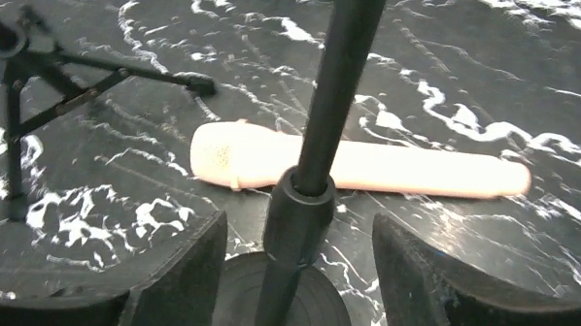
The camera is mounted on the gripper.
[request] Given the gripper's current pointing direction, how far ahead of the fingertips is the microphone at x=238, y=155?
[A] 9.0cm
[B] 16.1cm
[C] 5.1cm
[reply] [A] 9.0cm
[request] The distance from the gripper fingertips to the tripod stand at x=31, y=53 is what?
[A] 20.1cm
[B] 11.6cm
[reply] [A] 20.1cm
[request] gripper has to go left to reach the microphone at x=238, y=155?
[A] No
[B] Yes
[reply] [B] Yes
[request] how far the round joint at x=298, y=218 from gripper fingers
[reply] 2.5cm
